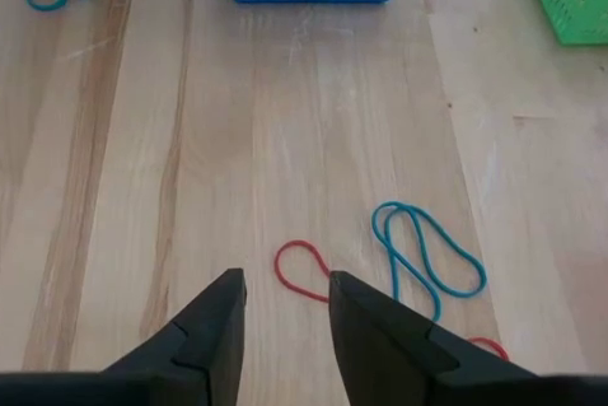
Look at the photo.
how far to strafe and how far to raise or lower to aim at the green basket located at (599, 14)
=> To aim the arm at the green basket, jog it 0.24 meters to the right and 0.09 meters up.
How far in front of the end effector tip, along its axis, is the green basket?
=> The along-axis distance from the fingertips to the green basket works out to 0.23 meters.
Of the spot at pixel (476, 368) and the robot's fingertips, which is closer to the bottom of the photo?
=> The spot at pixel (476, 368) is nearer the bottom of the photo than the robot's fingertips.
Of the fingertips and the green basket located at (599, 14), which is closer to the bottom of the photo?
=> The fingertips are nearer the bottom of the photo than the green basket located at (599, 14).
